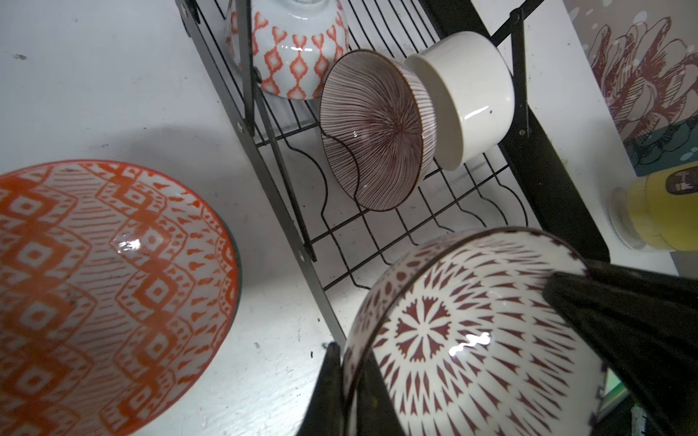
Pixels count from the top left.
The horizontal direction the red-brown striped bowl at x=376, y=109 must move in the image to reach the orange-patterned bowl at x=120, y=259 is left.
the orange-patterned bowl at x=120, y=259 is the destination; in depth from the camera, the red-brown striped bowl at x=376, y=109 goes closer
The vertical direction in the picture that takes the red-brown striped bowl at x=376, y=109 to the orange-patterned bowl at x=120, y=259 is down.
